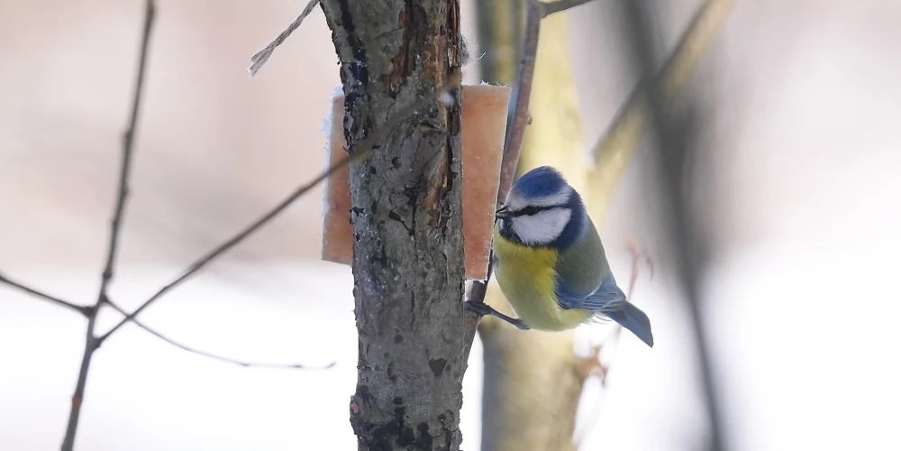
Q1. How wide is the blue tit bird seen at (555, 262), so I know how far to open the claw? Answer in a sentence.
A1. A grasp on the blue tit bird seen at (555, 262) requires a jaw opening of about 7.1 cm.

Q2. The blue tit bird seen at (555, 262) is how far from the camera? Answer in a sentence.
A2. The blue tit bird seen at (555, 262) sits 42.2 cm from the camera.

